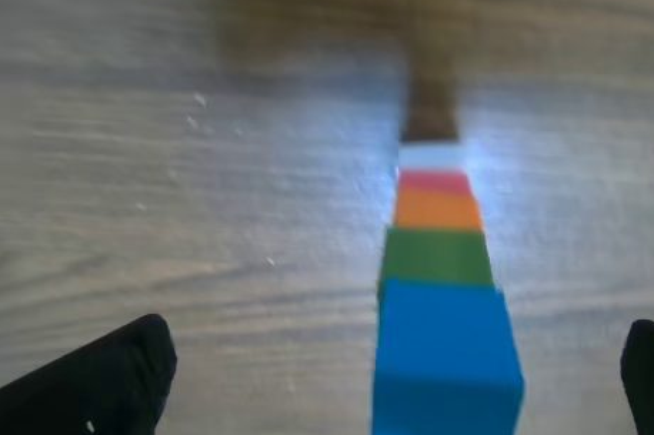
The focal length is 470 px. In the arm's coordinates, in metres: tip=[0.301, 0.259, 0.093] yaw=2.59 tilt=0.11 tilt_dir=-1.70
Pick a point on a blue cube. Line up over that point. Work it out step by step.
Blue cube: pixel (447, 377)
Where the gripper would land: (397, 341)
Gap right in the image ≈ 0.010 m
Gap up in the image ≈ 0.003 m
Image right, in the arm's axes = (cos(yaw), sin(yaw)) = (cos(2.59), sin(2.59)) = (-0.852, 0.524)
Image up, in the arm's axes = (-sin(yaw), cos(yaw)) = (-0.524, -0.852)
Move = gap right · image right + gap up · image up = 0.010 · (-0.852, 0.524) + 0.003 · (-0.524, -0.852) = (-0.010, 0.003) m
Target = tip + move = (0.301, 0.259) + (-0.010, 0.003) = (0.291, 0.262) m
Distance to move = √((-0.010)² + 0.003²) = 0.010 m
Already lined up (within 0.02 m)? 0.010 < 0.02, so yes
